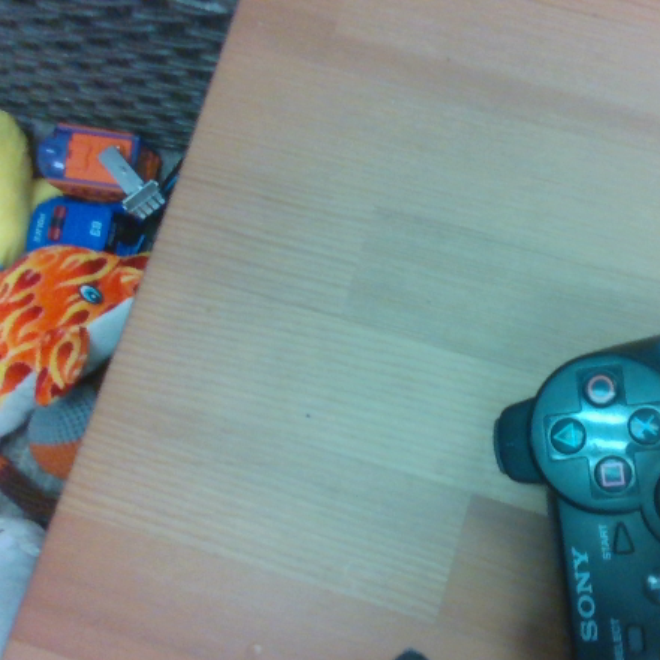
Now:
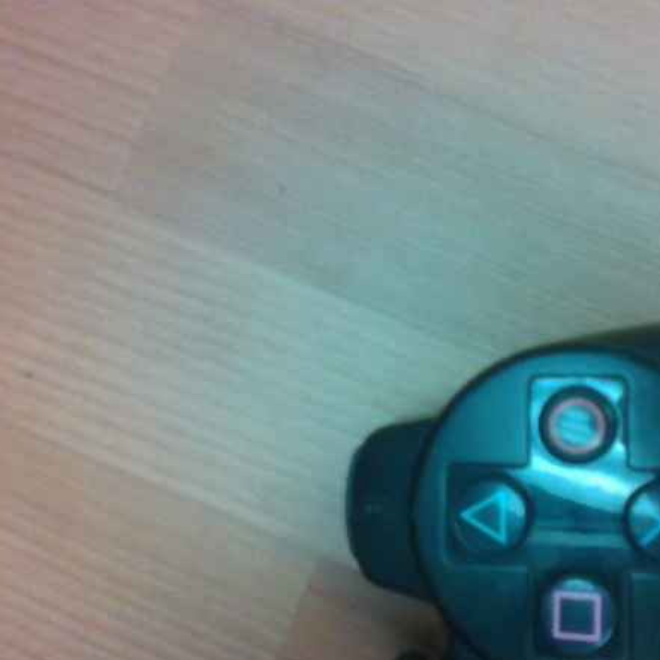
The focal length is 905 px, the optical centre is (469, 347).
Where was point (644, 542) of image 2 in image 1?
[638, 436]
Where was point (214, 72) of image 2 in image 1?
[385, 247]
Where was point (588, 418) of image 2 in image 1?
[606, 385]
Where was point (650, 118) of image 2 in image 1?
[615, 244]
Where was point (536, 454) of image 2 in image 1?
[584, 405]
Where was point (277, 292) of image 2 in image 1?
[432, 356]
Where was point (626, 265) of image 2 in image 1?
[613, 320]
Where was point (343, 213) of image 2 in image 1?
[461, 311]
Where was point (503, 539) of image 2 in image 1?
[574, 445]
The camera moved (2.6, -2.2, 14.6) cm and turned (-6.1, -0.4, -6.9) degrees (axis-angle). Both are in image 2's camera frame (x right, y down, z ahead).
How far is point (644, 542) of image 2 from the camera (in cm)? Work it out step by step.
Same point in image 1: (638, 436)
Lens distortion: small
With the camera's turn undone = (638, 436) rotated by (6.1, 0.4, 6.9) degrees = (637, 360)
Parallax in y = 360 - 542 = -182 px
Pixels from centre = 360 - 347 = 13 px
Depth = (focal length · move down - pixels from centre · move ahead) / parallax = (905 · (-2.2) - 13 · 14.6) / (-182) = (-1991 - 189.8) / (-182) = -2180.8 / (-182) = 12.0 cm
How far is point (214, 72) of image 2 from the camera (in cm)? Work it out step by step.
Same point in image 1: (385, 247)
Lens distortion: small
With the camera's turn undone = (385, 247) rotated by (6.1, 0.4, 6.9) degrees = (409, 139)
Parallax in x = 409 - 214 = 195 px
Pixels from centre = 409 - 469 = -60 px
Depth = (focal length · move right - pixels from centre · move ahead) / parallax = (905 · 2.6 - (-60) · 14.6) / 195 = (2353 - (-876)) / 195 = 3229 / 195 = 16.6 cm
